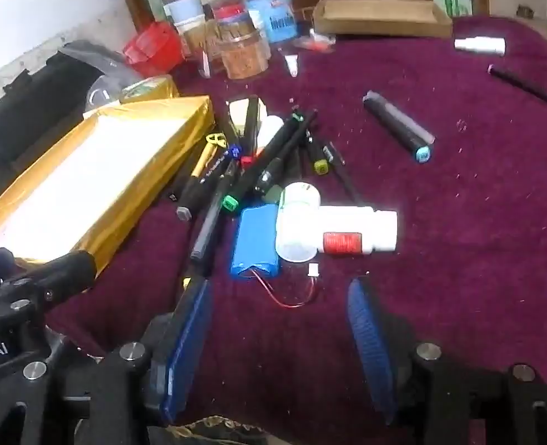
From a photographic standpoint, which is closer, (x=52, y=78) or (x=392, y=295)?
(x=392, y=295)

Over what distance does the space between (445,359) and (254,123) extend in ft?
1.16

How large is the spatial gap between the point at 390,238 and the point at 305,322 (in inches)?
3.19

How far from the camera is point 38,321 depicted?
8.9cm

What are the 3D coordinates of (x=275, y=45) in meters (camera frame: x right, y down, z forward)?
(0.004, -0.385, 0.674)

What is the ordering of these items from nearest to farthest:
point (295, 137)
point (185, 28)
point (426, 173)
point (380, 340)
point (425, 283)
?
point (380, 340)
point (425, 283)
point (426, 173)
point (295, 137)
point (185, 28)

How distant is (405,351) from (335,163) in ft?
0.86

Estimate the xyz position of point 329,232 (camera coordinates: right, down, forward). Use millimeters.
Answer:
(38, 7, 234)

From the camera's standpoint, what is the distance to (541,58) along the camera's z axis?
1.403ft

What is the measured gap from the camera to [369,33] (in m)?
0.62

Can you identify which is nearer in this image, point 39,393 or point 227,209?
point 39,393

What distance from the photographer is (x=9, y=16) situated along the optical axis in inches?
40.22

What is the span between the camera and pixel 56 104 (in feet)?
3.91

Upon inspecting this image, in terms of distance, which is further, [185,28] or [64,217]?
[185,28]

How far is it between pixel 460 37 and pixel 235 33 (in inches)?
18.39

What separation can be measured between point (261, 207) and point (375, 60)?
1.351 ft

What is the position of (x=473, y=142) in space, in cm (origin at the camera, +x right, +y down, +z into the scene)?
(21.3, -8.2, 31.2)

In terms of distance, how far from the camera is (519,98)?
35.4 centimetres

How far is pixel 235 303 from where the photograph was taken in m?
0.24

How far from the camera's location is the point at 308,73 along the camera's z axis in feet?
1.78

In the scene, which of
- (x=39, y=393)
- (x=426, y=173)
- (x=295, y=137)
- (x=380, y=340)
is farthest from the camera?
(x=295, y=137)

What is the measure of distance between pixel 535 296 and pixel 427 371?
6.99 inches

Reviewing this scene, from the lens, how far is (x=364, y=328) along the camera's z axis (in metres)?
0.10
